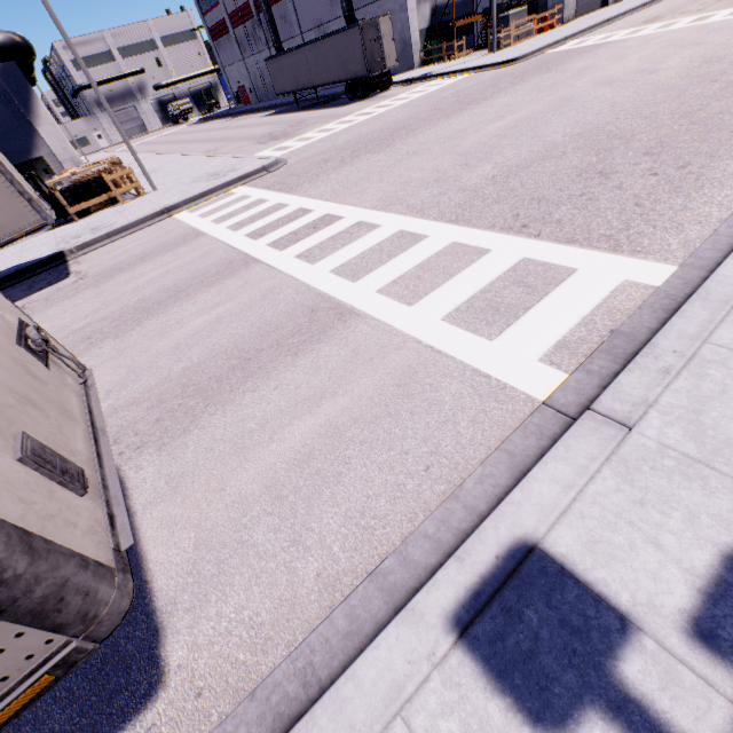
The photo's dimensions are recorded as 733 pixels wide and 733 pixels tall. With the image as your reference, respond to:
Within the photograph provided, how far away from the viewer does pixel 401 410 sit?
3.93 meters

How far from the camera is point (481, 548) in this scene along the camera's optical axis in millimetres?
2477

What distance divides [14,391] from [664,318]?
5.42 m

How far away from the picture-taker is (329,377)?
4.62 m

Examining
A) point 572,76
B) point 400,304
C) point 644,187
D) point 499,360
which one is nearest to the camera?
point 499,360

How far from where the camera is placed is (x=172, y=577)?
124 inches

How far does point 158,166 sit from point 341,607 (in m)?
29.1

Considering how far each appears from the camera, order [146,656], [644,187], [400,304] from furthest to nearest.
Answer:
1. [644,187]
2. [400,304]
3. [146,656]

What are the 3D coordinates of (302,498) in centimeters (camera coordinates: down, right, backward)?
(124, -59, -342)

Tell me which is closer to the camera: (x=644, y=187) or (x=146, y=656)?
(x=146, y=656)

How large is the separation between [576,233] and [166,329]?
7.17 m

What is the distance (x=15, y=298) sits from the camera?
34.6 ft

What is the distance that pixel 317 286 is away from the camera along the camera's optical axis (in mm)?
6516

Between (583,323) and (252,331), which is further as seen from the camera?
(252,331)

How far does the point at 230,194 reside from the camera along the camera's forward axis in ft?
45.3

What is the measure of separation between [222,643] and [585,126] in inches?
499

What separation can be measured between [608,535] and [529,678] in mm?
990

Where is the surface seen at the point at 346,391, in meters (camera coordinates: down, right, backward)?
(0.29, -0.24, -4.36)

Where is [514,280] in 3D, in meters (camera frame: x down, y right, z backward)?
(-1.23, 2.11, -5.21)

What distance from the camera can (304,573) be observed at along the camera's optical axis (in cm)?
292

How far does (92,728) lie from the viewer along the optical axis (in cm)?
250

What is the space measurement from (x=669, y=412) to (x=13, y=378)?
442cm
